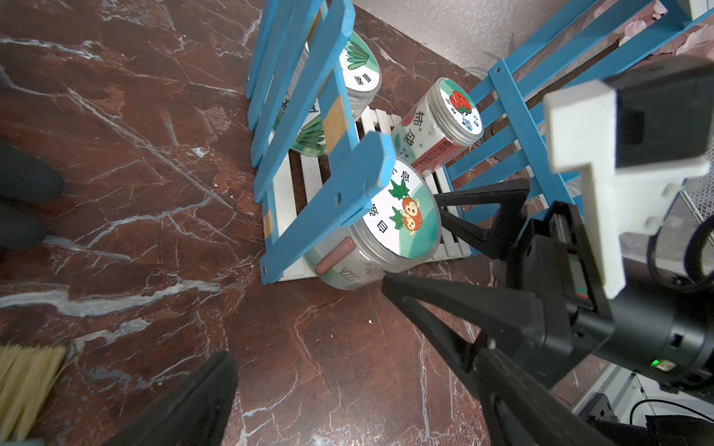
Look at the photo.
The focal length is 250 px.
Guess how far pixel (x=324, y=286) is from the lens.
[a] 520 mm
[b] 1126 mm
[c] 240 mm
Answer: [c] 240 mm
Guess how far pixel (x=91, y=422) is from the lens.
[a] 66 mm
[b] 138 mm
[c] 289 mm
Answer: [b] 138 mm
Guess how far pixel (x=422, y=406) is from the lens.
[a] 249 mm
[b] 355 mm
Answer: [a] 249 mm
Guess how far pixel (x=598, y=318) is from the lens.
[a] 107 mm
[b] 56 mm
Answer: [a] 107 mm
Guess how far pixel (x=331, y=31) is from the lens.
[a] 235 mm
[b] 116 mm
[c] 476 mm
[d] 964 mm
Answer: [b] 116 mm
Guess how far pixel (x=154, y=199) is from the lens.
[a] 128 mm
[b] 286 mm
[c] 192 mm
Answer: [c] 192 mm
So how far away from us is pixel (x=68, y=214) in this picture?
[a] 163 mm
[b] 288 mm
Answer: [a] 163 mm
